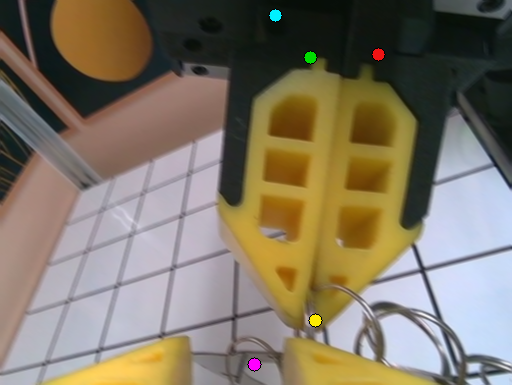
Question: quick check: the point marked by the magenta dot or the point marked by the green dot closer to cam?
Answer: the point marked by the green dot

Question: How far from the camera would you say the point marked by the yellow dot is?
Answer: 98 mm

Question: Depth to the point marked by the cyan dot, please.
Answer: 99 mm

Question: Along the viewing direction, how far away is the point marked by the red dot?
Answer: 97 mm

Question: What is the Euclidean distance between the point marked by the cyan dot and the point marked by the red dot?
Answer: 26 mm

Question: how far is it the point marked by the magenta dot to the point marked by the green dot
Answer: 339 mm

